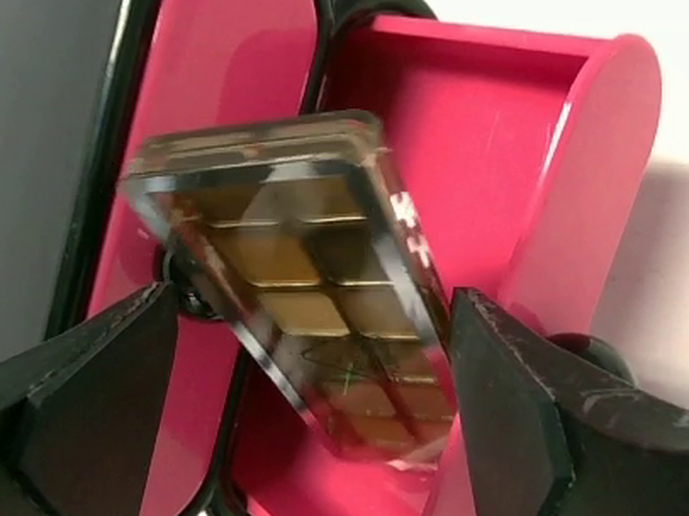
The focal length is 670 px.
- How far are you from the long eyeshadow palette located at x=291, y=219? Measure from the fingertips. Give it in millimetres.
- approx 24 millimetres
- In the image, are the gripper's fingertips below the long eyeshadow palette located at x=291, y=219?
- yes
